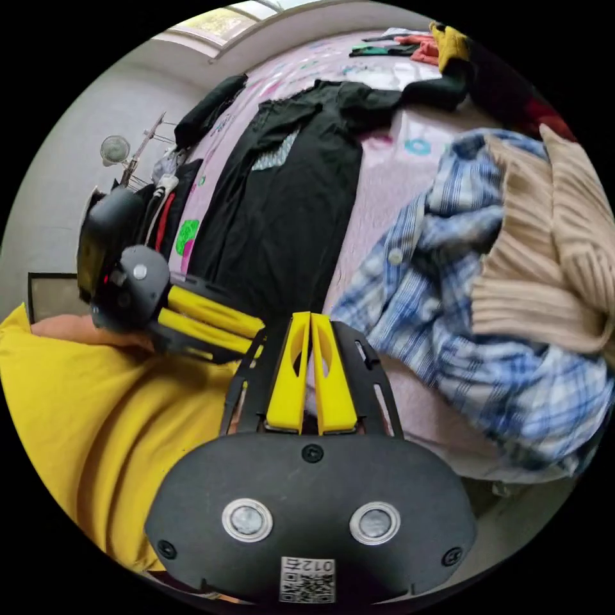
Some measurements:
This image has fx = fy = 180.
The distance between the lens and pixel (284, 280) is 28.6 cm.
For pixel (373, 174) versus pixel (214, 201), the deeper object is pixel (214, 201).
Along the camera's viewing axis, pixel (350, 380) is 7.3 cm out.
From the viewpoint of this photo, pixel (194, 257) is 41.2 cm away.
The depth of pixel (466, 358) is 12.4 cm.
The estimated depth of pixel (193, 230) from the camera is 45.2 cm.
